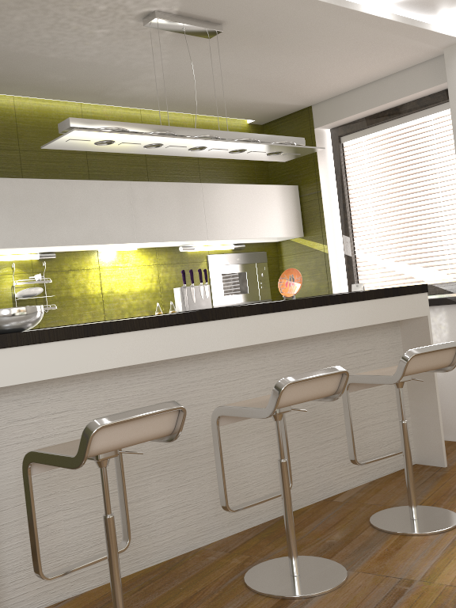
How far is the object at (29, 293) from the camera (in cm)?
459.0
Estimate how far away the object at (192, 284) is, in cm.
534.5
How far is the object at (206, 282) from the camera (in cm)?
543.0
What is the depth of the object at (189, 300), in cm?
539.3
